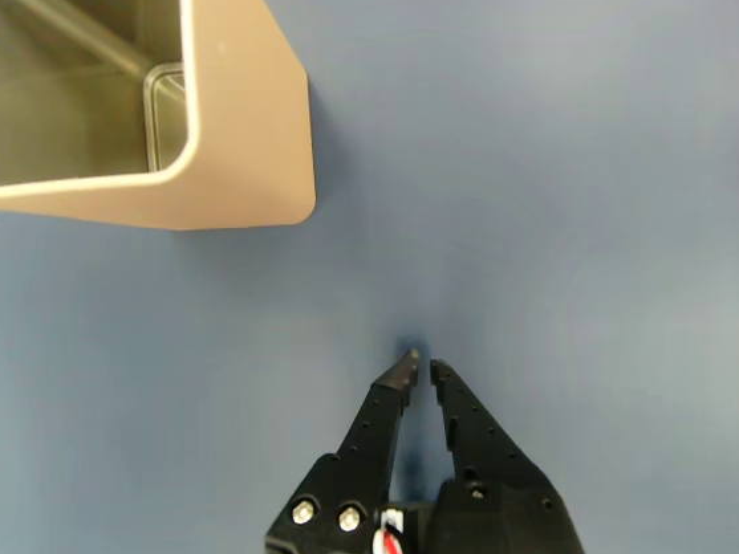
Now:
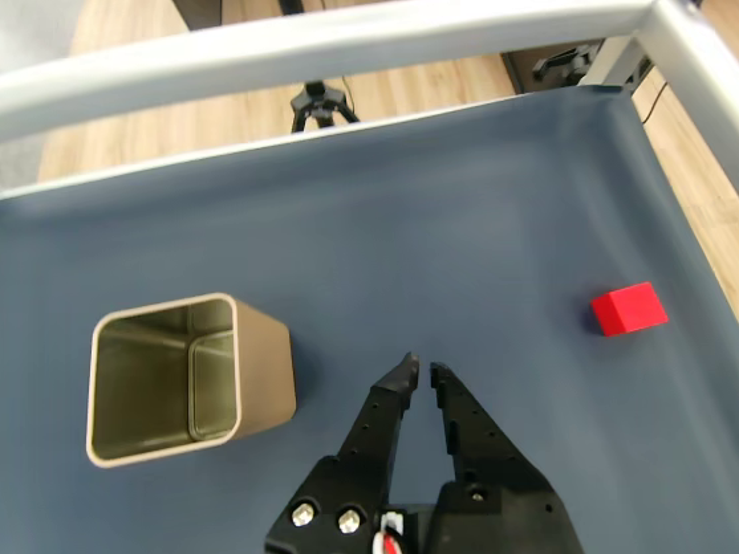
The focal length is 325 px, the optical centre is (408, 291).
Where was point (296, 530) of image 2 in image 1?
on the gripper
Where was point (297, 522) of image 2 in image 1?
on the gripper
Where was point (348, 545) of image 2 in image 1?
on the gripper
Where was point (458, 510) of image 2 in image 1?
on the gripper
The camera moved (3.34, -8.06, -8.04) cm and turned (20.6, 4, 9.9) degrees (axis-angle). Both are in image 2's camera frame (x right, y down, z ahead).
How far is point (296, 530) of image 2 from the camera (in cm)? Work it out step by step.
Match in image 1: it moves with the camera, so can't triangulate
Depth: about 7.3 cm
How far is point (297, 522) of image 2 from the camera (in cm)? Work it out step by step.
Match in image 1: it moves with the camera, so can't triangulate
Depth: about 7.5 cm
